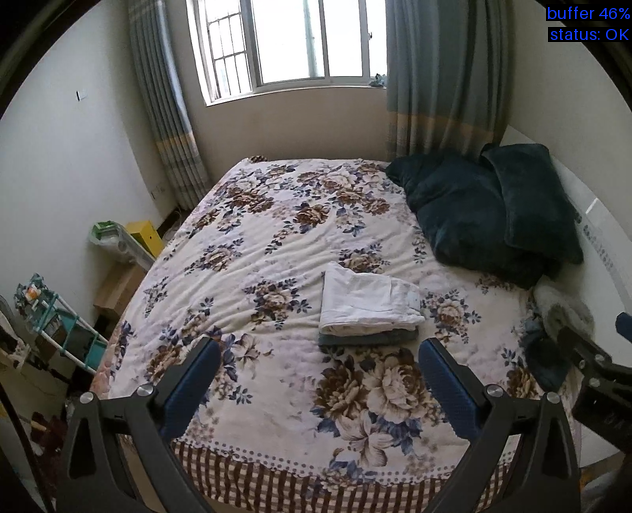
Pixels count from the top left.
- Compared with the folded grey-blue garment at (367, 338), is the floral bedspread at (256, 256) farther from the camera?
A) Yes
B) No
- A
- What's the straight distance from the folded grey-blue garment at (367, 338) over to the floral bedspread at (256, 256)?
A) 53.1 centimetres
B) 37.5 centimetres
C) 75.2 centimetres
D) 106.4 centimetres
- A
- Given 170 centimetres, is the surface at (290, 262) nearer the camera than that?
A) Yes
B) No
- A
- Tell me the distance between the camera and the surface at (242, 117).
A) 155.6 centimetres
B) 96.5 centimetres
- A
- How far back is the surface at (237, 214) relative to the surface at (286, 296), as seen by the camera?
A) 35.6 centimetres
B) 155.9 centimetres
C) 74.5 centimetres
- A
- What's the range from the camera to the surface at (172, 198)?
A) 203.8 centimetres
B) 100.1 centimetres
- A
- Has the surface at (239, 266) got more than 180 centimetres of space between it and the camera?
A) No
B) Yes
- A
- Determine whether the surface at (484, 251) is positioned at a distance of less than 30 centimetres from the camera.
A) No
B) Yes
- A
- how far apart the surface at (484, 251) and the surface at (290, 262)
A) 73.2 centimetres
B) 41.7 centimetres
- A
